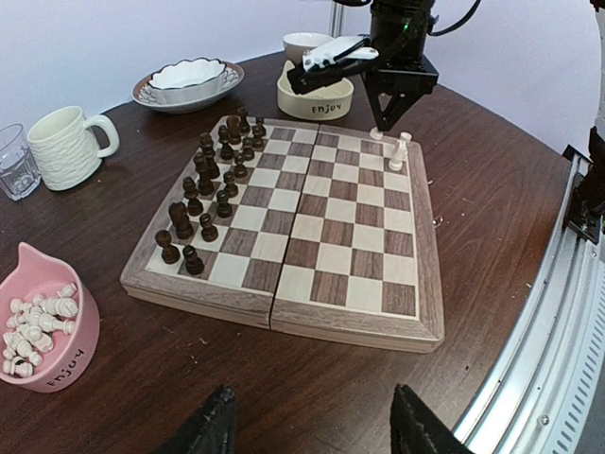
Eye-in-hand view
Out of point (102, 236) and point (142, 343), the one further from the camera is point (102, 236).
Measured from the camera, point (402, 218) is 12.6 inches away.
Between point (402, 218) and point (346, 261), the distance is 3.3 inches.
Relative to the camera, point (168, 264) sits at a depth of 10.4 inches.
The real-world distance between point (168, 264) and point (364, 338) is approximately 7.1 inches.
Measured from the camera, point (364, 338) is 9.7 inches away.
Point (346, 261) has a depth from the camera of 11.1 inches.
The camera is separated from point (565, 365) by 9.4 inches.
